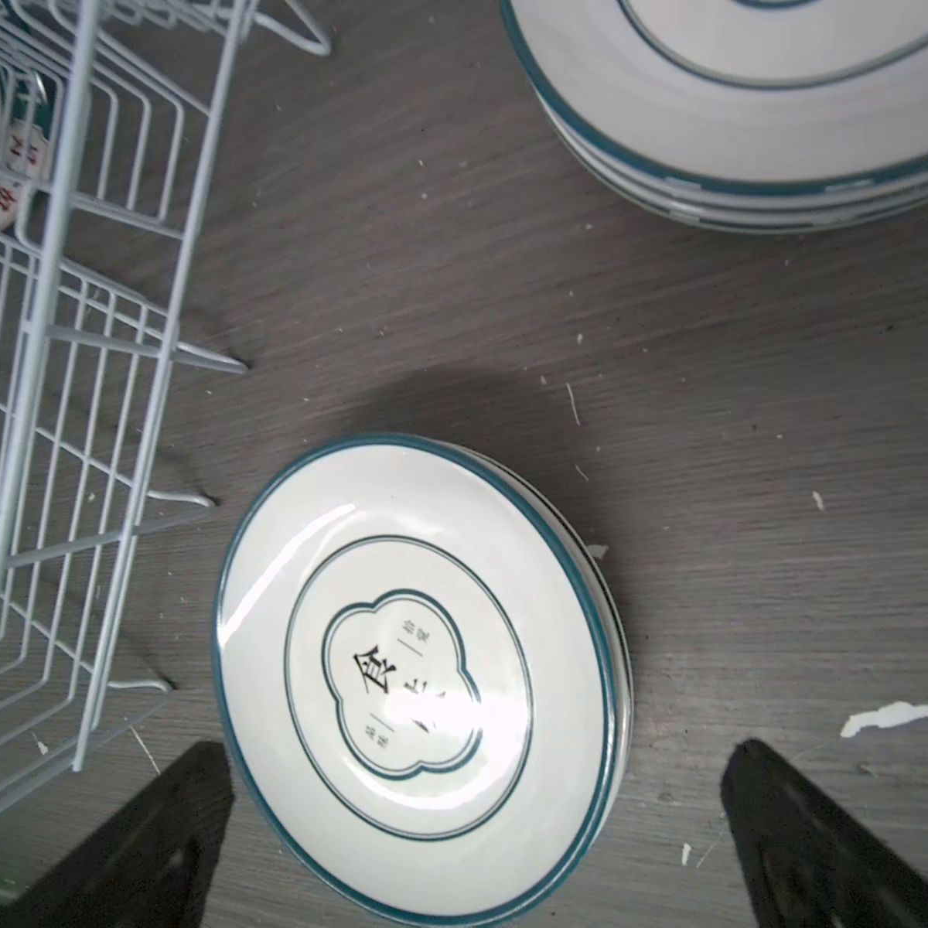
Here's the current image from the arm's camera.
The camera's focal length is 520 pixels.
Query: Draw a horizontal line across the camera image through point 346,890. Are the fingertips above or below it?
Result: above
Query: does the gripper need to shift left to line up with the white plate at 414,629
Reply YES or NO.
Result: YES
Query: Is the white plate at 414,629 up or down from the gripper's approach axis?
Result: down
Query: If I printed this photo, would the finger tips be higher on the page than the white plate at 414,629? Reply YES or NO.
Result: NO
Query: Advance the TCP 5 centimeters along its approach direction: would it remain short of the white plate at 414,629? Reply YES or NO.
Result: YES
